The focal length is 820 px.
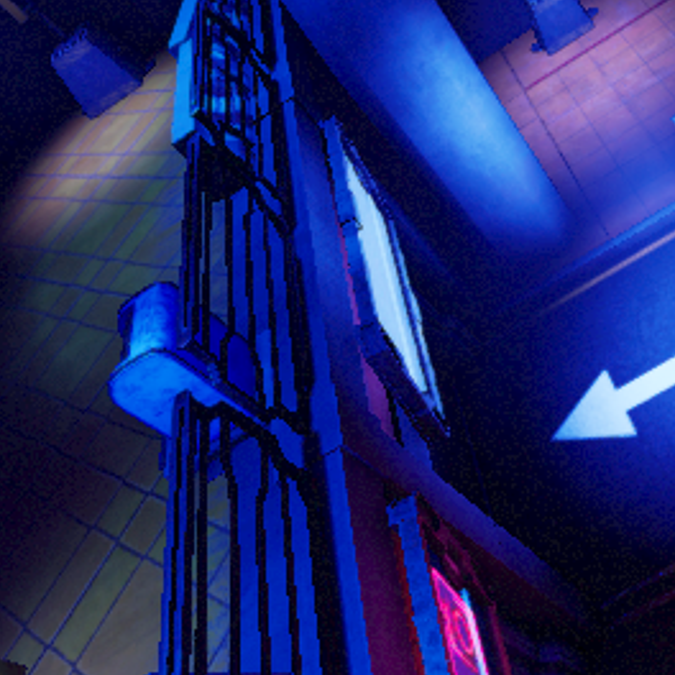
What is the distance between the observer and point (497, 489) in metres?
10.8

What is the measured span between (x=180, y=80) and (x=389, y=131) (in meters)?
2.61

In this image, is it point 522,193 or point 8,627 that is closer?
point 8,627

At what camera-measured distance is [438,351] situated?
12.1 meters

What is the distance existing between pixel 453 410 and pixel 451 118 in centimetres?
409

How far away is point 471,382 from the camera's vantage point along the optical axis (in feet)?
40.0

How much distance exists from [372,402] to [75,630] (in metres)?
2.90

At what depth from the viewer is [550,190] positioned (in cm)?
1176

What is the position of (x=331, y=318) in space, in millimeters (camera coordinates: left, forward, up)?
(-2, 7050, 169)

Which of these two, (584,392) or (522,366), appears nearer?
(584,392)

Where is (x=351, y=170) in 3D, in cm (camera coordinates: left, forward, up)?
(-22, 931, 189)

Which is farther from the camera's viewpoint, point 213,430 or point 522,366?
point 522,366

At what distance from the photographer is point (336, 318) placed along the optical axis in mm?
7148

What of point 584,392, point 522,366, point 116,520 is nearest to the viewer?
point 116,520

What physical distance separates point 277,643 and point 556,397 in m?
6.41

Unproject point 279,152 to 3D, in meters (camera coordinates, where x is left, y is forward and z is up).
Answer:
(0.54, 8.95, 1.98)

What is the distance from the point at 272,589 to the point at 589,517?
5.11 m

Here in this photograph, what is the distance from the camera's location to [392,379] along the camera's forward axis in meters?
6.89

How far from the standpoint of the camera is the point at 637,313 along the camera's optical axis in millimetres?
10896

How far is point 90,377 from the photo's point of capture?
30.9ft

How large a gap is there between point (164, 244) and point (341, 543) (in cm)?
575

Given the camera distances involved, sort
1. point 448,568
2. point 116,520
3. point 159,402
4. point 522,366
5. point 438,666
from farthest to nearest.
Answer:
point 522,366 → point 116,520 → point 159,402 → point 448,568 → point 438,666

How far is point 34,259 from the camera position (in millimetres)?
12289
